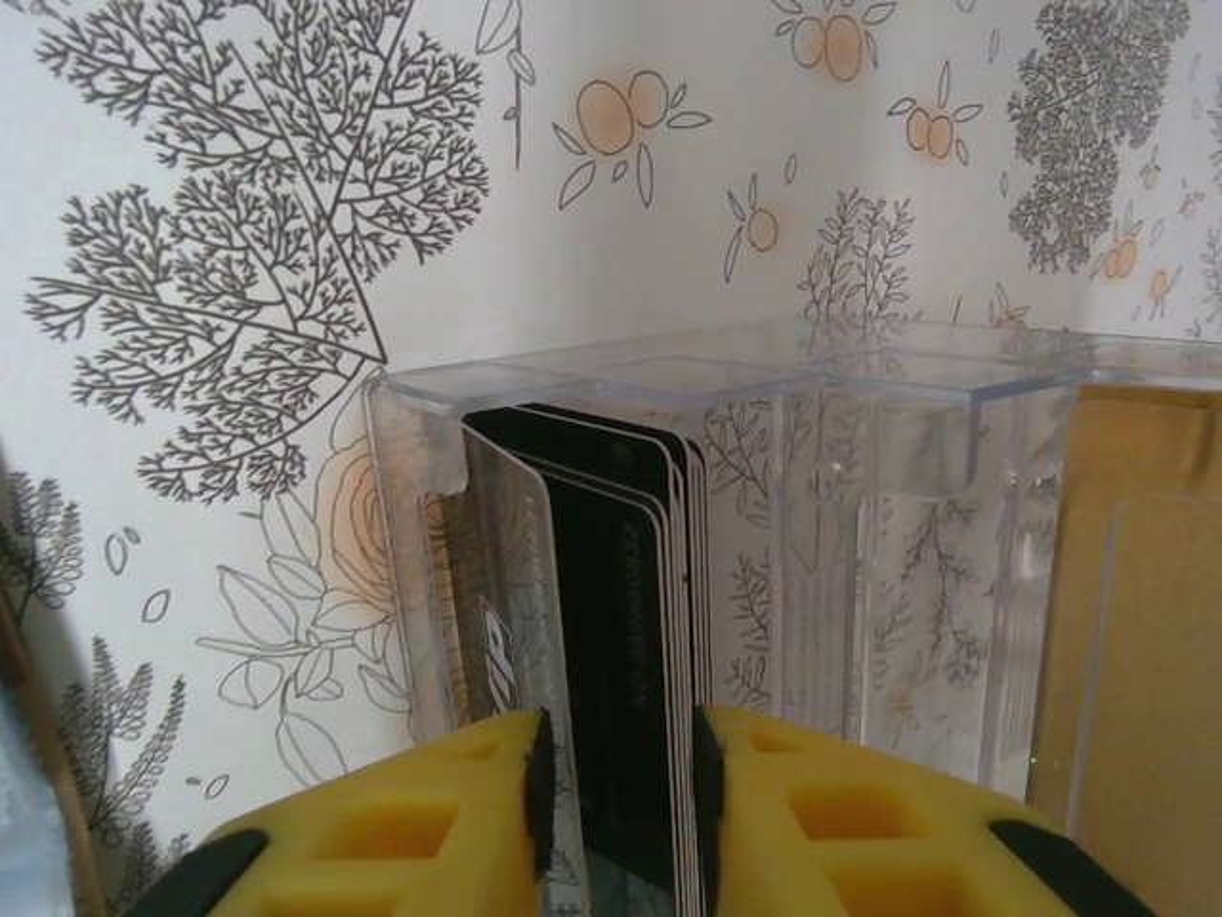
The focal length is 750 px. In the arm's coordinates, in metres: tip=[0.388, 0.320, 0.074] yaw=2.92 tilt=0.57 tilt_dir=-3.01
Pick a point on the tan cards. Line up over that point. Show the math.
Tan cards: pixel (1146, 574)
Spot straight below the gripper: (545, 664)
Gap right in the image ≈ 0.070 m
Gap up in the image ≈ 0.015 m
Image right, in the arm's axes = (cos(yaw), sin(yaw)) = (cos(2.92), sin(2.92)) = (-0.976, 0.220)
Image up, in the arm's axes = (-sin(yaw), cos(yaw)) = (-0.220, -0.976)
Move = gap right × image right + gap up × image up = 0.070 × (-0.976, 0.220) + 0.015 × (-0.220, -0.976) = (-0.072, 0.001) m
Target = tip + move = (0.388, 0.320) + (-0.072, 0.001) = (0.316, 0.321) m
Distance to move = √((-0.072)² + 0.001²) = 0.072 m
Already lined up (within 0.02 m)? 0.072 ≥ 0.02, so no
